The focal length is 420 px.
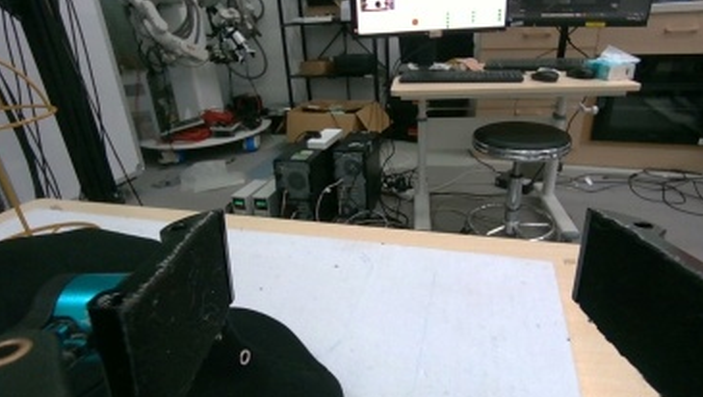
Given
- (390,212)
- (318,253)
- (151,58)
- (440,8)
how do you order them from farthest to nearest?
1. (151,58)
2. (390,212)
3. (440,8)
4. (318,253)

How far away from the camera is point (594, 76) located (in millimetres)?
1412

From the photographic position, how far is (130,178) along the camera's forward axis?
99.54 inches

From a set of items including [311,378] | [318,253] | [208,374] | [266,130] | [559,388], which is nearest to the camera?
[208,374]

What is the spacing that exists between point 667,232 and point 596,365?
170.6cm

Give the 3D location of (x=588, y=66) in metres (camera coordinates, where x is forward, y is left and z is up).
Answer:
(1.441, -0.823, 0.458)

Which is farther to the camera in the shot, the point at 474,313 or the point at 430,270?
the point at 430,270

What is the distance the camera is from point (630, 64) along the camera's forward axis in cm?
135.8

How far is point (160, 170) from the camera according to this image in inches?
110.03

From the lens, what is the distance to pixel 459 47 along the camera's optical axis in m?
2.669

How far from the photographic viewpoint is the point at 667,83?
2.100 meters

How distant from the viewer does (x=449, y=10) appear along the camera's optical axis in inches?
64.67

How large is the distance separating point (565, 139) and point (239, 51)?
2375 millimetres

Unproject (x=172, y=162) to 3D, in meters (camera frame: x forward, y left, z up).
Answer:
(2.950, 1.255, 0.248)

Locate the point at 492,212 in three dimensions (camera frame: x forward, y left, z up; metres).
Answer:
(1.915, -0.649, -0.068)

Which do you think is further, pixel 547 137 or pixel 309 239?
pixel 547 137

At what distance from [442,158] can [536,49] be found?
0.807m

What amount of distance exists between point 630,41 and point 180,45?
256.2 cm

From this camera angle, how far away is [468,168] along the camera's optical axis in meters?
2.474

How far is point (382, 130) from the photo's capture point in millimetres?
2845

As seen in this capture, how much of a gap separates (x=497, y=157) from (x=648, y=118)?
1.440 meters

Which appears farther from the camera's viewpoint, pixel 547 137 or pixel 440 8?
pixel 440 8

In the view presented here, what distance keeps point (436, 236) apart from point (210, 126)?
9.104 ft
